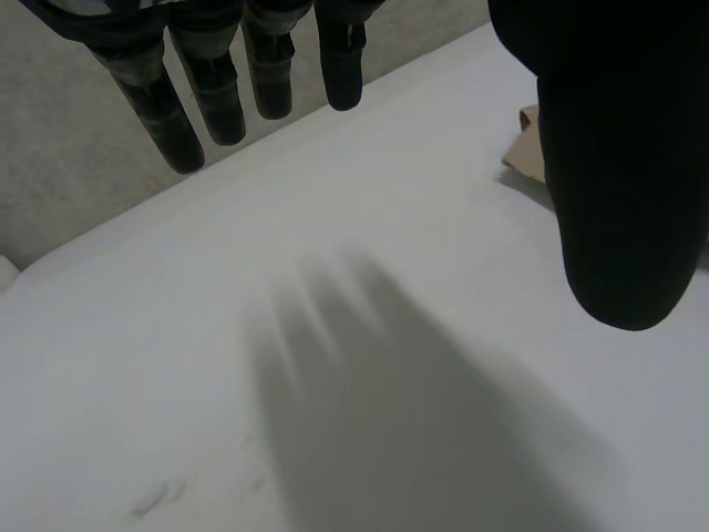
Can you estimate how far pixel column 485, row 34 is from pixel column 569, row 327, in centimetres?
Roughly 61.9 centimetres.
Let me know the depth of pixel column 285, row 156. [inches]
Roughly 21.5 inches.
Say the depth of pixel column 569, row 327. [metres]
Roughly 0.175 metres.
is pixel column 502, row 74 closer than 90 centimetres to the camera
Yes.
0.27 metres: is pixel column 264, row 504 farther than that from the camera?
No.
